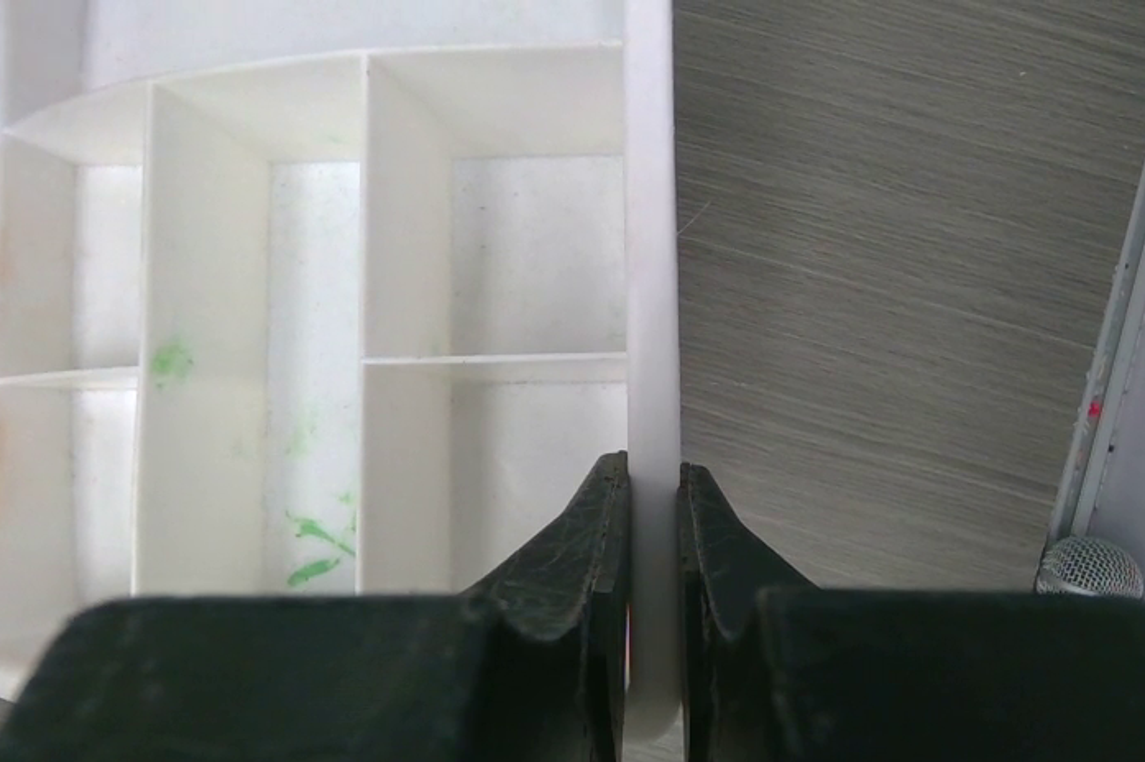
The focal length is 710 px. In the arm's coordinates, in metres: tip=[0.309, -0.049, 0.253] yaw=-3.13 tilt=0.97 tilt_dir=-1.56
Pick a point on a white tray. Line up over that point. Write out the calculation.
White tray: at (329, 271)
Where the gripper would land: (661, 467)
Gap right in the image ~ -0.086 m
Gap up in the image ~ 0.052 m
Image right, in the arm's axes = (cos(yaw), sin(yaw)) = (cos(-3.13), sin(-3.13)) = (-1.000, -0.012)
Image up, in the arm's axes = (-sin(yaw), cos(yaw)) = (0.012, -1.000)
Move = gap right * image right + gap up * image up = -0.086 * (-1.000, -0.012) + 0.052 * (0.012, -1.000) = (0.087, -0.051) m
New position = tip + move = (0.309, -0.049) + (0.087, -0.051) = (0.396, -0.100) m
Distance to move = sqrt(0.087**2 + (-0.051)**2) = 0.101 m
Lined up already (within 0.02 m)? 0.101 >= 0.02, so no
